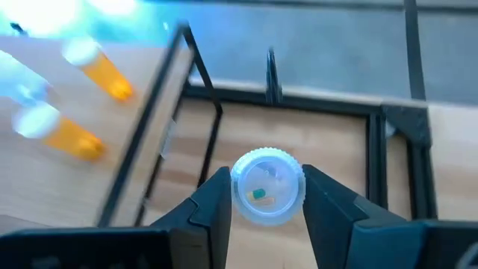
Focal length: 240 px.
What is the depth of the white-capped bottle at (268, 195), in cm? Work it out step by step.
Physical size ≈ 3.3 cm
Edge pixels: (268, 147), (268, 225)
Size in pixels = 225 - 147 = 78 px
Depth = focal length · physical size / size in pixels = 240 · 3.3 / 78 = 10.2 cm
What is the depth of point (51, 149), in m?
0.23
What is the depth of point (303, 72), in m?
1.36
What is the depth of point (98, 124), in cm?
23.2
